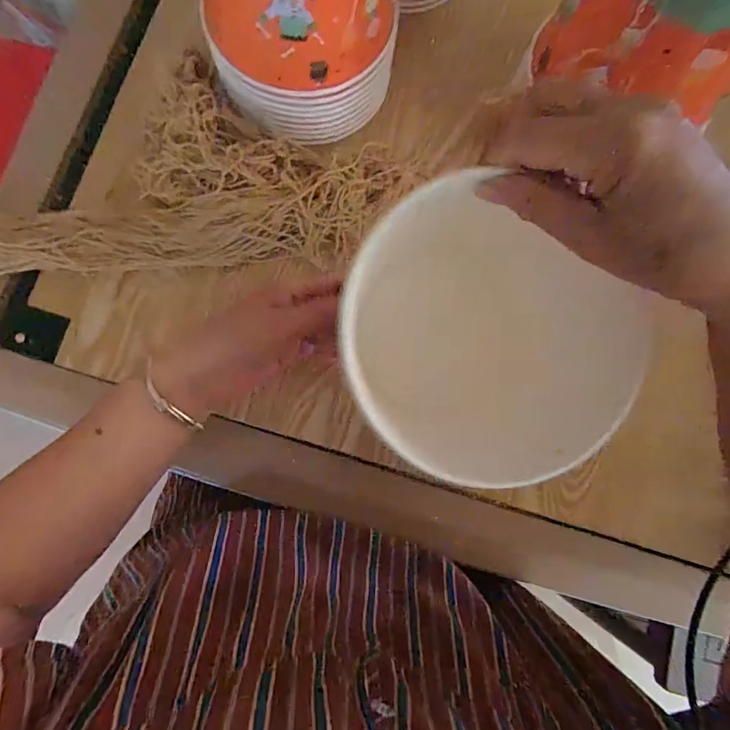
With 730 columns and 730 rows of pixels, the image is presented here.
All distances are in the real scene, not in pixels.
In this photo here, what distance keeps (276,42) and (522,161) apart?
23.0 cm

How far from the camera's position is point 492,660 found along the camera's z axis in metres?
0.28

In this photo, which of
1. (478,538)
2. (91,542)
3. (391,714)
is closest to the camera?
(391,714)

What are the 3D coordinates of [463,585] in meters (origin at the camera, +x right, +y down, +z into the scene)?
(0.078, 0.173, 0.349)

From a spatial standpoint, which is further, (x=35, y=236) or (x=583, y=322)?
(x=35, y=236)

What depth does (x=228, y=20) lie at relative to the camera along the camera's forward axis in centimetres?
32.7

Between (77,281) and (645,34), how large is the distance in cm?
46.7

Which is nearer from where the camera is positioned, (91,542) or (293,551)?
(91,542)

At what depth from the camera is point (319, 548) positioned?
36.1 centimetres

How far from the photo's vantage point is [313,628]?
10.94 inches

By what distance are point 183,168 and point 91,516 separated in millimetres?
285

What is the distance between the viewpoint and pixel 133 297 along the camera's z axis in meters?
0.40

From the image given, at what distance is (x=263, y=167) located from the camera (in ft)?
1.26

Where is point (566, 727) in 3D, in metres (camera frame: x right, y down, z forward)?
(0.110, 0.198, 0.242)

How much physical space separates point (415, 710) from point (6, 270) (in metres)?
0.46

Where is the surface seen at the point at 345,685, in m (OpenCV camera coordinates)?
(-0.010, 0.172, 0.239)

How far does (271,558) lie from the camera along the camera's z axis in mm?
331

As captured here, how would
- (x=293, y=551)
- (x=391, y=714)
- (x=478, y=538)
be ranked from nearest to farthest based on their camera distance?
1. (x=391, y=714)
2. (x=293, y=551)
3. (x=478, y=538)

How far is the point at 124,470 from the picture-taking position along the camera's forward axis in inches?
12.34

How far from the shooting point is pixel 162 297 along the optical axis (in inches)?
15.88

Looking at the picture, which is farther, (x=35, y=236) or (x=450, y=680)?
(x=35, y=236)

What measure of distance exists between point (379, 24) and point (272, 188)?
15.2 cm

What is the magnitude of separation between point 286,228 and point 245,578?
0.928ft
